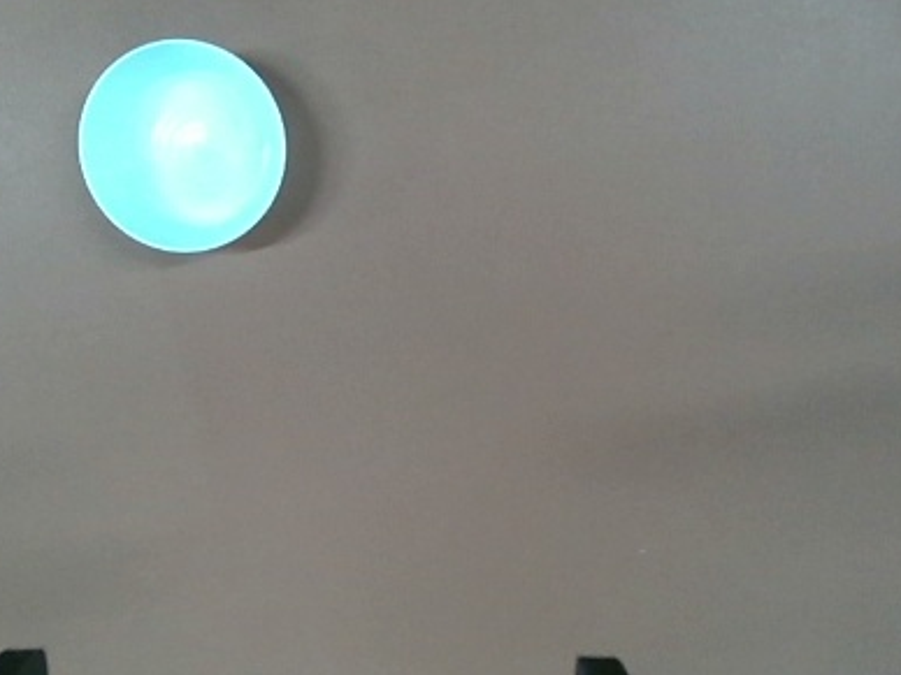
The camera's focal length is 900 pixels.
Give your best guess for how wide the blue bowl is. Tell me briefly.

Best guess: 120 mm.

Find the depth of the blue bowl. Tell me briefly.

That's 549 mm.

